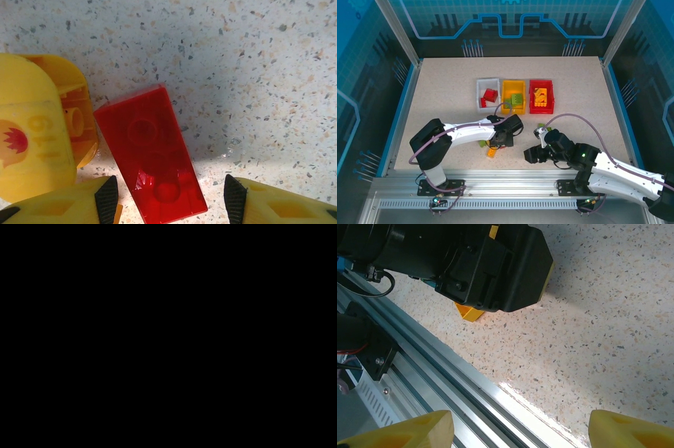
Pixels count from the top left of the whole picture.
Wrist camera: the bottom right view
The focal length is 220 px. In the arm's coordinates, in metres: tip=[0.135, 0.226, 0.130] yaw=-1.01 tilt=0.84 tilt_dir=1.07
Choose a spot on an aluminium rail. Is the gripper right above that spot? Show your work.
Aluminium rail: pixel (449, 398)
Where the gripper would land: (586, 406)
Offset right in the picture ≈ -0.169 m
Offset up in the picture ≈ 0.008 m
Picture right, in the arm's axes = (cos(yaw), sin(yaw)) = (cos(-1.01), sin(-1.01)) = (0.532, -0.847)
Picture up, in the arm's axes = (-sin(yaw), cos(yaw)) = (0.847, 0.532)
Move = offset right × picture right + offset up × picture up = -0.169 × (0.532, -0.847) + 0.008 × (0.847, 0.532) = (-0.083, 0.147) m
New position = tip + move = (0.135, 0.226) + (-0.083, 0.147) = (0.052, 0.373) m
Distance to move = √((-0.083)² + 0.147²) = 0.169 m
Lined up (within 0.02 m)? 0.169 ≥ 0.02, so no
